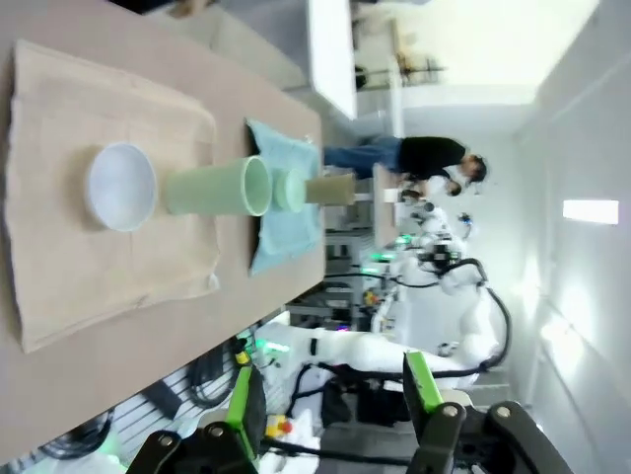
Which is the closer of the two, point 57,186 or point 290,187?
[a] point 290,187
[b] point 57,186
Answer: [b]
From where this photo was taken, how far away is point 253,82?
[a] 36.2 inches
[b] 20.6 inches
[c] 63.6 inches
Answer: [a]
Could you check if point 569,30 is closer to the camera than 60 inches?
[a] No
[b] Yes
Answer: [a]
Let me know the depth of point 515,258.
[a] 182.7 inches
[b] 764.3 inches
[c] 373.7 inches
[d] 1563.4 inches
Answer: [a]
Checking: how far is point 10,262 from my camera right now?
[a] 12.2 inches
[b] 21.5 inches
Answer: [a]
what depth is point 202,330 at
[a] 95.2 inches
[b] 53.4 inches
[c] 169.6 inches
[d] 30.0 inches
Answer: [d]
